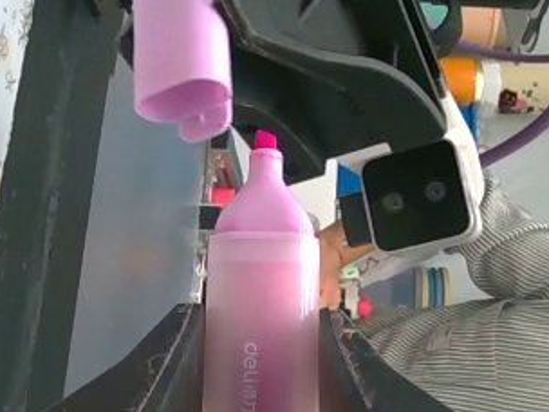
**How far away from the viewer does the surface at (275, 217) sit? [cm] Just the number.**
14.5

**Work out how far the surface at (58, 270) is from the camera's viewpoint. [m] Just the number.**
0.410

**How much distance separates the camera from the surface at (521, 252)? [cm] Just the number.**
104.8

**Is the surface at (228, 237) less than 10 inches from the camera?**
yep

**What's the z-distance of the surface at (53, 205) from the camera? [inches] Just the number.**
15.7

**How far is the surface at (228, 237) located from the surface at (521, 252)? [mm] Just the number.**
981

